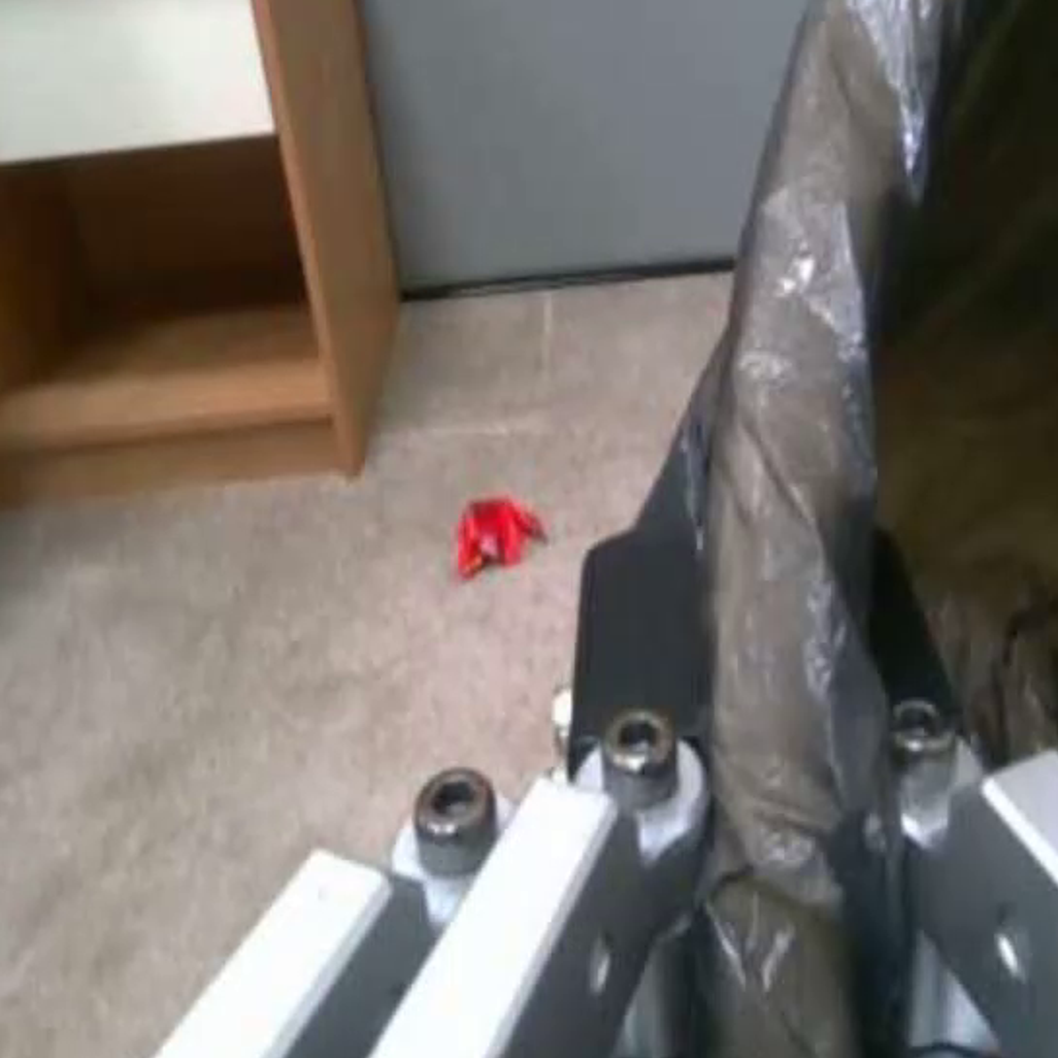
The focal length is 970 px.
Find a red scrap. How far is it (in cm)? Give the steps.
Location: (492, 532)
Opposite edges: (456, 544), (538, 519)
Apparent size = sqrt((538 - 456)^2 + (544 - 519)^2) = 86 px
Actual size: about 8.1 cm
Depth = focal length * actual size / apparent size = 970 * 8.1 / 86 = 91.4 cm
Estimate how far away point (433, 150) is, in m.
1.227
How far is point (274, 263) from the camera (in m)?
1.241
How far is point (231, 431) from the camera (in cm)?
101.0
